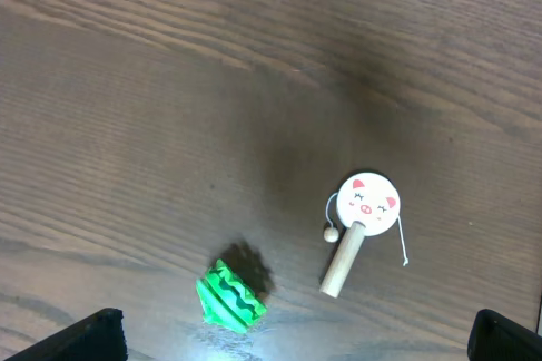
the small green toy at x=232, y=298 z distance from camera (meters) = 0.238
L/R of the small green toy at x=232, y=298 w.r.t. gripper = left
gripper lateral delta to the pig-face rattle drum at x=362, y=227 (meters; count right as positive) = 0.055
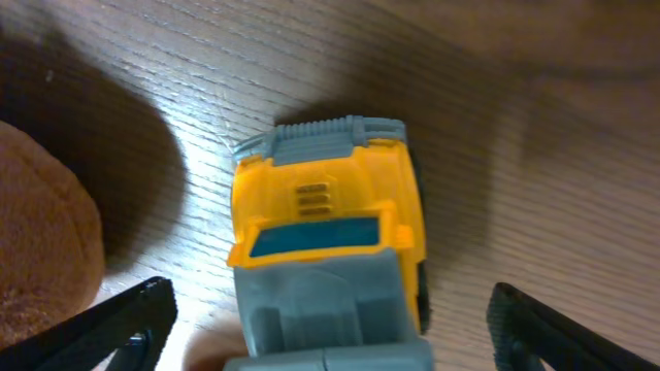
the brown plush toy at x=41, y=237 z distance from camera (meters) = 0.103
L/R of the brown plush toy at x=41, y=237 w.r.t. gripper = left
